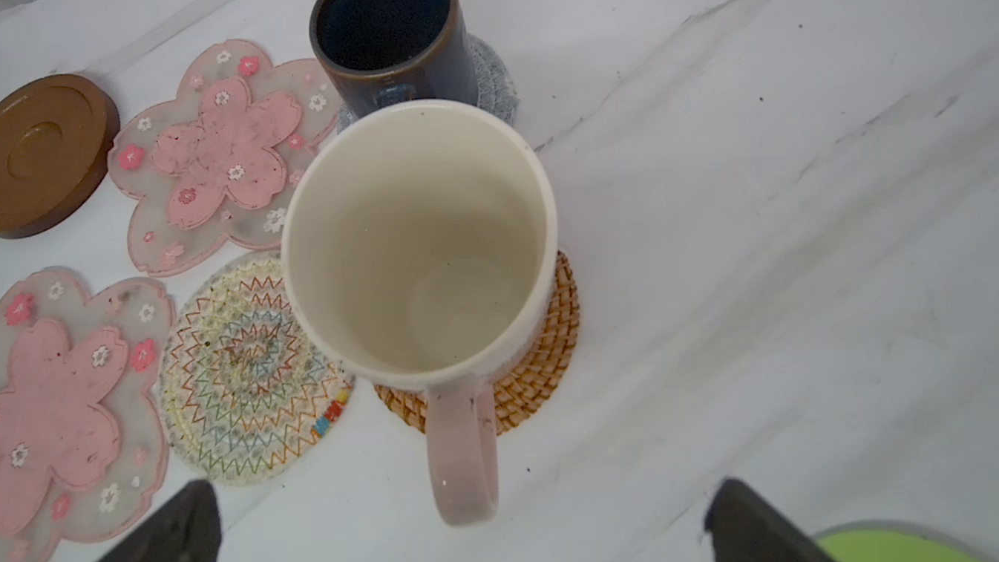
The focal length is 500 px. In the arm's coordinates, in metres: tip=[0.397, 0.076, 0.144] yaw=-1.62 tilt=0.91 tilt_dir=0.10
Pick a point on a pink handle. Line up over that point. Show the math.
Pink handle: pixel (459, 402)
Where the gripper would land: (482, 497)
Offset right in the picture: about -0.005 m
Offset up in the picture: about 0.023 m
Picture right, in the arm's axes = (cos(yaw), sin(yaw)) = (cos(-1.62), sin(-1.62)) = (-0.049, -0.999)
Picture up, in the arm's axes = (-sin(yaw), cos(yaw)) = (0.999, -0.049)
Move = offset right * picture right + offset up * picture up = -0.005 * (-0.049, -0.999) + 0.023 * (0.999, -0.049) = (0.023, 0.004) m
Target = tip + move = (0.397, 0.076) + (0.023, 0.004) = (0.420, 0.080) m
Length of the move = sqrt(0.023^2 + 0.004^2) = 0.023 m
Lined up before the move (within 0.02 m)? 0.023 >= 0.02, so no
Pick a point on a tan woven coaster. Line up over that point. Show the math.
Tan woven coaster: pixel (524, 389)
Where the gripper would land: (482, 497)
Offset right in the picture: about 0.008 m
Offset up in the picture: about 0.036 m
Picture right, in the arm's axes = (cos(yaw), sin(yaw)) = (cos(-1.62), sin(-1.62)) = (-0.049, -0.999)
Picture up, in the arm's axes = (-sin(yaw), cos(yaw)) = (0.999, -0.049)
Move = offset right * picture right + offset up * picture up = 0.008 * (-0.049, -0.999) + 0.036 * (0.999, -0.049) = (0.036, -0.010) m
Target = tip + move = (0.397, 0.076) + (0.036, -0.010) = (0.433, 0.066) m
Length of the move = sqrt(0.036^2 + (-0.010)^2) = 0.037 m
Lined up before the move (within 0.02 m)? 0.037 >= 0.02, so no
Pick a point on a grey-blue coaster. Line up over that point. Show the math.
Grey-blue coaster: pixel (499, 98)
Where the gripper would land: (482, 497)
Offset right in the picture: about 0.004 m
Offset up in the picture: about 0.181 m
Picture right, in the arm's axes = (cos(yaw), sin(yaw)) = (cos(-1.62), sin(-1.62)) = (-0.049, -0.999)
Picture up, in the arm's axes = (-sin(yaw), cos(yaw)) = (0.999, -0.049)
Move = offset right * picture right + offset up * picture up = 0.004 * (-0.049, -0.999) + 0.181 * (0.999, -0.049) = (0.181, -0.013) m
Target = tip + move = (0.397, 0.076) + (0.181, -0.013) = (0.578, 0.063) m
Length of the move = sqrt(0.181^2 + (-0.013)^2) = 0.181 m
Lined up before the move (within 0.02 m)? 0.181 >= 0.02, so no
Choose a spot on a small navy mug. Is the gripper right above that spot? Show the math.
Small navy mug: pixel (385, 21)
Where the gripper would land: (482, 497)
Offset right in the picture: about -0.044 m
Offset up in the picture: about 0.186 m
Picture right, in the arm's axes = (cos(yaw), sin(yaw)) = (cos(-1.62), sin(-1.62)) = (-0.049, -0.999)
Picture up, in the arm's axes = (-sin(yaw), cos(yaw)) = (0.999, -0.049)
Move = offset right * picture right + offset up * picture up = -0.044 * (-0.049, -0.999) + 0.186 * (0.999, -0.049) = (0.188, 0.035) m
Target = tip + move = (0.397, 0.076) + (0.188, 0.035) = (0.585, 0.111) m
Length of the move = sqrt(0.188^2 + 0.035^2) = 0.191 m
Lined up (within 0.02 m)? 0.191 >= 0.02, so no
